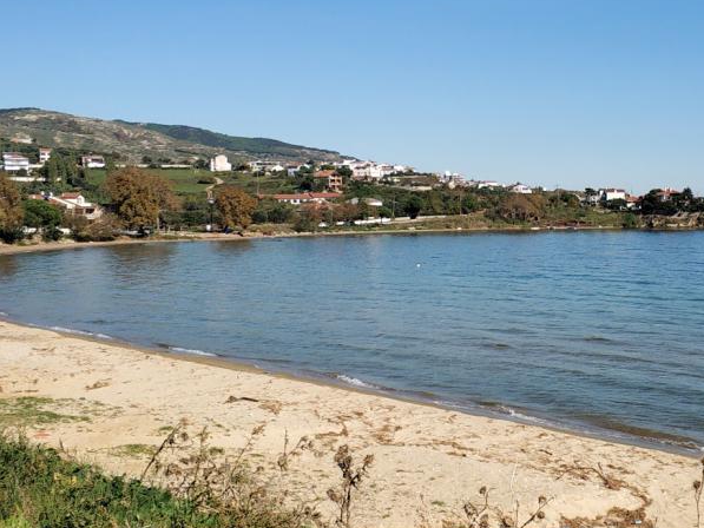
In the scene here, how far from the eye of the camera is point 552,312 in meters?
35.1

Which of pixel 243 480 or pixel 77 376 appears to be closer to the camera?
pixel 243 480

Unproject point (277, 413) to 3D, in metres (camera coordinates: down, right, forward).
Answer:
(3.10, -1.46, 17.28)

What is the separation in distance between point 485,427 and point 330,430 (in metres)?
3.18

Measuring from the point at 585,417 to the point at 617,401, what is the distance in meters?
1.71

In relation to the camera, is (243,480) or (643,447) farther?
(643,447)

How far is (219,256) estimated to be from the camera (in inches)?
3077

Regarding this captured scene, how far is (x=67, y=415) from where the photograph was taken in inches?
638

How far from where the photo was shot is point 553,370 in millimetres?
22836

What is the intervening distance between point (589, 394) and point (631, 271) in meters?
40.8

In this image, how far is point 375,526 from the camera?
10.2m

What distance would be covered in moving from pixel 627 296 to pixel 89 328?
997 inches

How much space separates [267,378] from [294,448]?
26.0ft

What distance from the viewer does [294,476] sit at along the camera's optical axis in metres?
12.4

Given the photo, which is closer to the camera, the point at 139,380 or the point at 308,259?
the point at 139,380

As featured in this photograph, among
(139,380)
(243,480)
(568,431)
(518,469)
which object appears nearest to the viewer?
(243,480)

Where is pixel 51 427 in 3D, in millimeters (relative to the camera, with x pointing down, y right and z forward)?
(2860, -5056, 15140)

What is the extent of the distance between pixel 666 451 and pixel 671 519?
418cm

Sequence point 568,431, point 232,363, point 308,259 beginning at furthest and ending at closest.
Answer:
point 308,259
point 232,363
point 568,431

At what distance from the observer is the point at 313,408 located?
1793cm

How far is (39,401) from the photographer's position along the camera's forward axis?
57.5 feet

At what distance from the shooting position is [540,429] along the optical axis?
16417 millimetres

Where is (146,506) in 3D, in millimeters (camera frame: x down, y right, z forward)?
(2242, -1834, 7857)
